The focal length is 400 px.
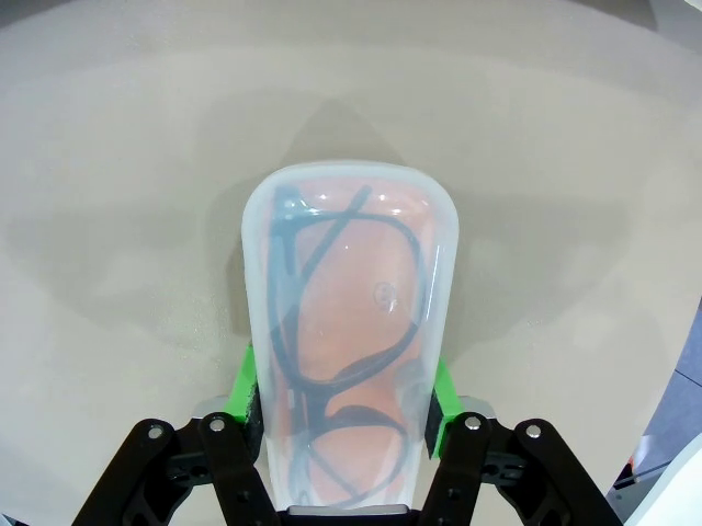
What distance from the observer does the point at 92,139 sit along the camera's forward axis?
0.377 feet

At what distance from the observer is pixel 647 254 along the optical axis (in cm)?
13.8

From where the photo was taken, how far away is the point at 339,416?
121 millimetres

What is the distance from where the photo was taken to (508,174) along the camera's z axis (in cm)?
12.5

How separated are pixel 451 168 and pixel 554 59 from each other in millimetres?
55

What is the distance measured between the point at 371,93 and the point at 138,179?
8.4 cm

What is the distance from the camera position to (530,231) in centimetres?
13.4

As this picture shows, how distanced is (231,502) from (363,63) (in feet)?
0.41

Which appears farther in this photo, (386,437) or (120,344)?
(120,344)

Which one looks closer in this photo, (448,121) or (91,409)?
(448,121)

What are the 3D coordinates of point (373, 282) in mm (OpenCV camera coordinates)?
(6, 3, 112)

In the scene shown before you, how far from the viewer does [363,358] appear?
0.12 meters

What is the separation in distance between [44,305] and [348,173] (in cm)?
14.7

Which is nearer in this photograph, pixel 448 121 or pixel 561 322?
pixel 448 121

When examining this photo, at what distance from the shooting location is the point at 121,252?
0.433 feet

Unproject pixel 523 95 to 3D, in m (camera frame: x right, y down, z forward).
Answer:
(0.057, -0.058, 0.114)

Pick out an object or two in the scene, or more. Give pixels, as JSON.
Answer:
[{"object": "pale pink glasses case", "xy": [349, 275]}]

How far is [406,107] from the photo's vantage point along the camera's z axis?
0.12 metres
